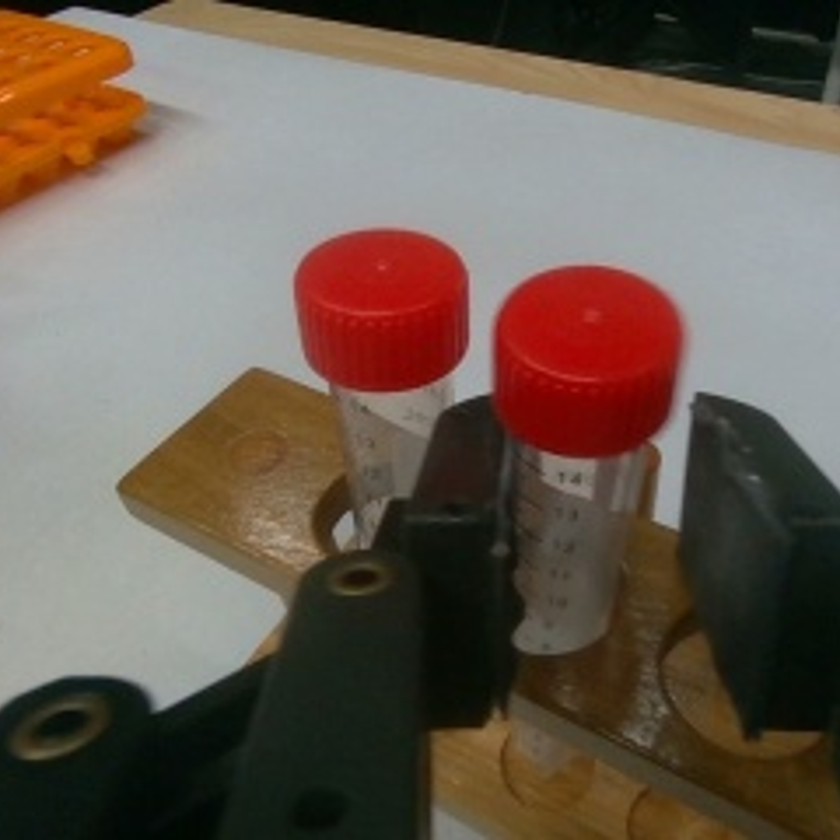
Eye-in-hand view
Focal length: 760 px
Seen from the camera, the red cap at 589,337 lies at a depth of seven centimetres.
